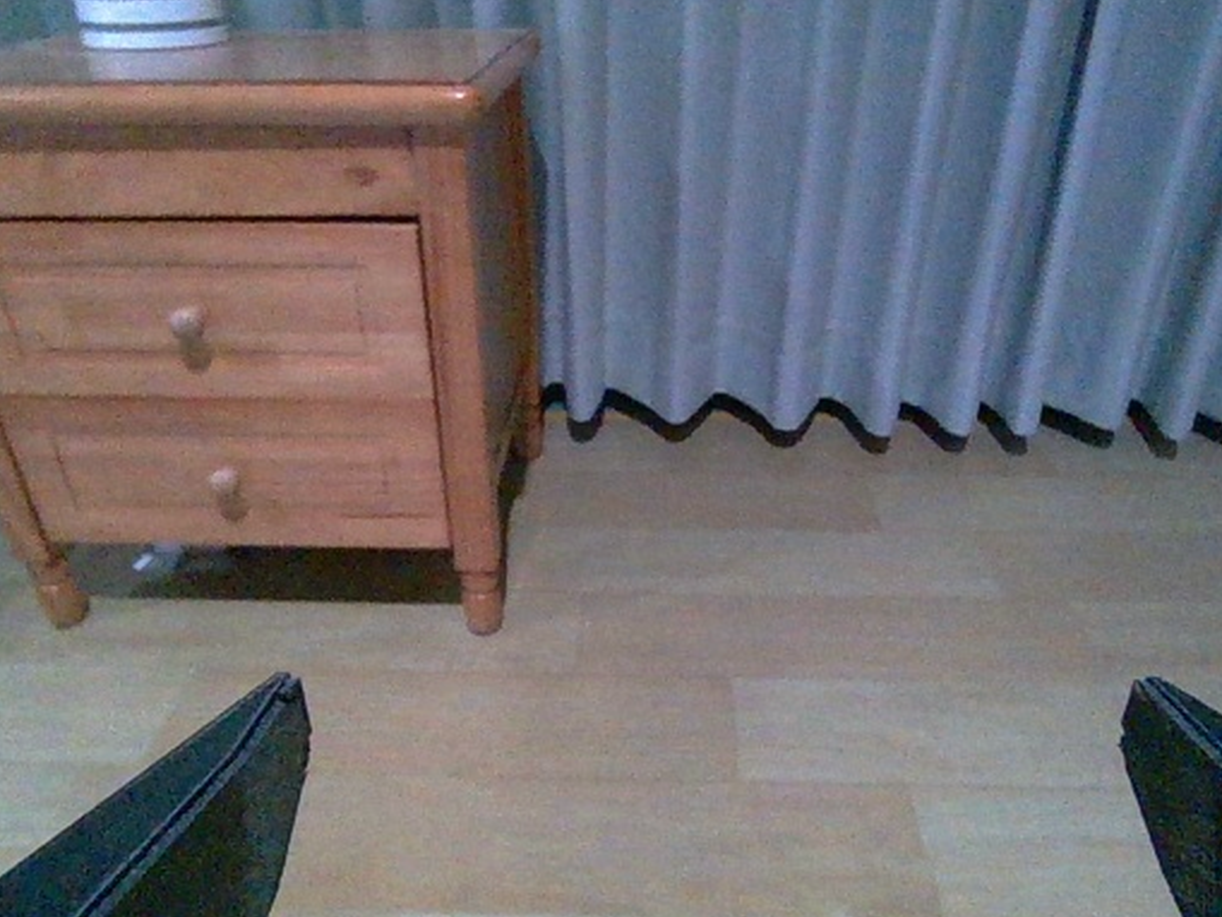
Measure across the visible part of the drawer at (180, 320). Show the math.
Actual size: about 14.3 cm
Edges: (180, 222), (180, 397)
Size in the image = 397 - 222 = 175 px
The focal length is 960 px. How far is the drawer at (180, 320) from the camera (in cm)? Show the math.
Distance from the camera = focal length * actual size / size in the image = 960 * 14.3 / 175 = 78.4 cm
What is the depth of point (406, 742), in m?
0.825
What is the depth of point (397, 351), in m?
0.774
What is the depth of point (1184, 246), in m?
1.141
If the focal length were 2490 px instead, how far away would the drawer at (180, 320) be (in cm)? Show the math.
Distance from the camera = focal length * actual size / size in the image = 2490 * 14.3 / 175 = 203.5 cm
